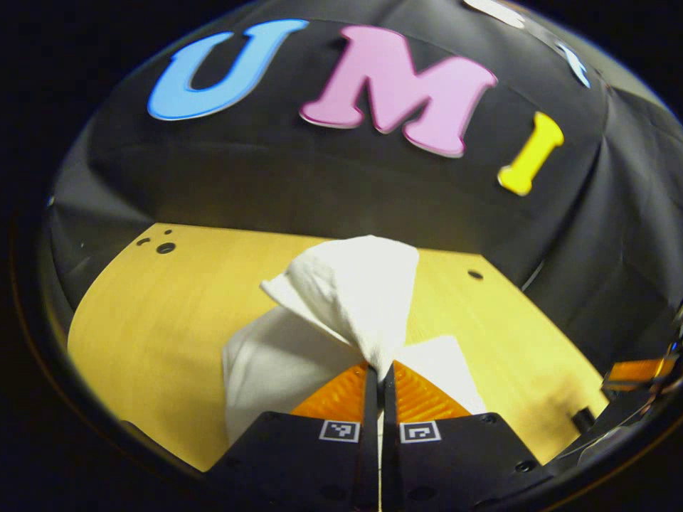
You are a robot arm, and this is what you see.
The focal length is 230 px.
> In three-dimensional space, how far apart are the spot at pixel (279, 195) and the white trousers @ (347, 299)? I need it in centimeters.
42.2 cm.
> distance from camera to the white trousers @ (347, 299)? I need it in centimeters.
13.1 cm.
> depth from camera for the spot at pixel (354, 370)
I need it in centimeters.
11.3 cm.
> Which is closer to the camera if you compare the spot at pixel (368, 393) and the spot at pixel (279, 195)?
The spot at pixel (368, 393).
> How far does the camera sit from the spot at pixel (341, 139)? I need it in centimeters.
39.2 cm.
